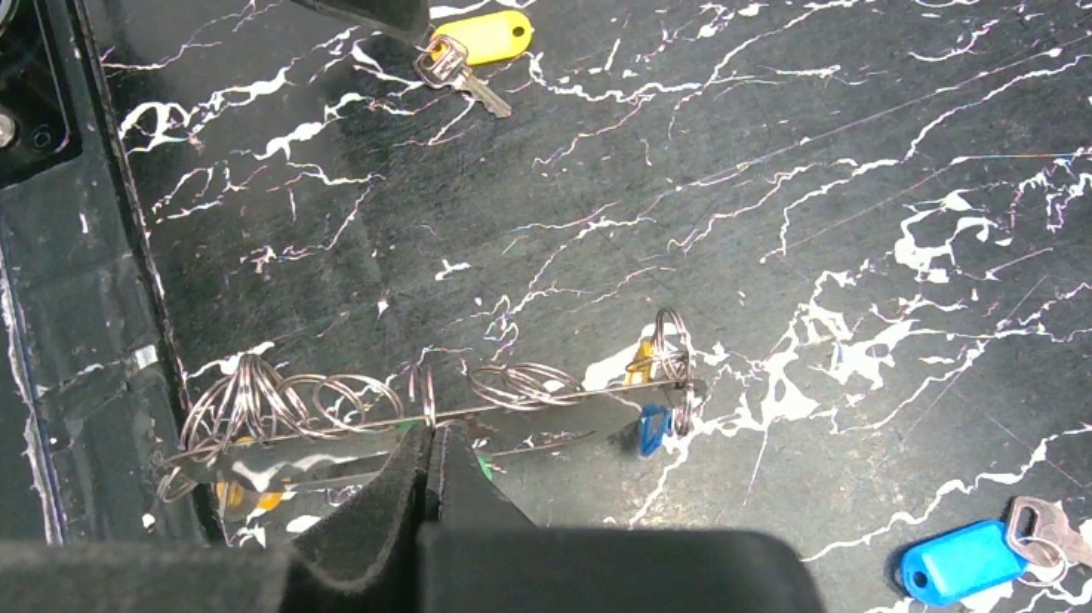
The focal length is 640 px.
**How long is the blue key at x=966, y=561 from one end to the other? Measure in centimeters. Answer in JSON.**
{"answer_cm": 4.1}

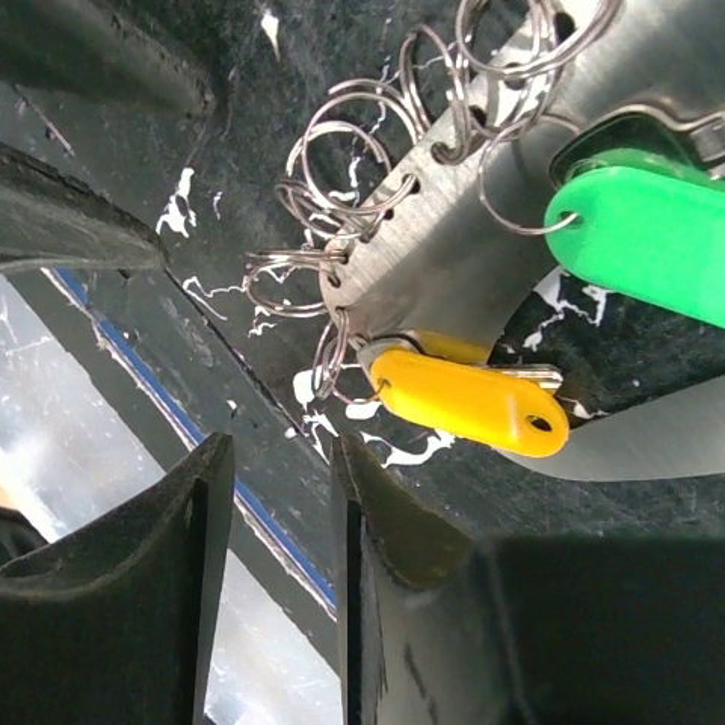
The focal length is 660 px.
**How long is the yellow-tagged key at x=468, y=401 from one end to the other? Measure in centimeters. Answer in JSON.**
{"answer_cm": 4.9}

